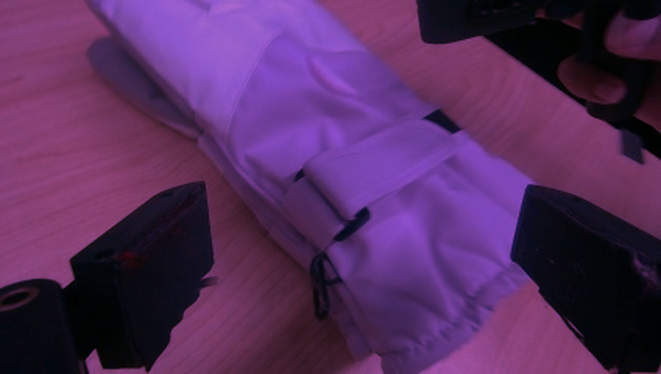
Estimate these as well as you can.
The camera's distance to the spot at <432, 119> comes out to 159 millimetres.
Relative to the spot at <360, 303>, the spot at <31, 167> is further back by 51 millimetres.
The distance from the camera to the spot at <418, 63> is 315 millimetres.
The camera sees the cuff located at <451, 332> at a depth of 111 millimetres.
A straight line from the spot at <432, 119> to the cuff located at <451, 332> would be 94 millimetres long.
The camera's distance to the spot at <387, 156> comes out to 131 millimetres.
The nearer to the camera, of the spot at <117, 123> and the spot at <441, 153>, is the spot at <441, 153>.
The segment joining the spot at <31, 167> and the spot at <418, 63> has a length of 294 millimetres.
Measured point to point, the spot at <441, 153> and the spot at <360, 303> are 68 millimetres apart.
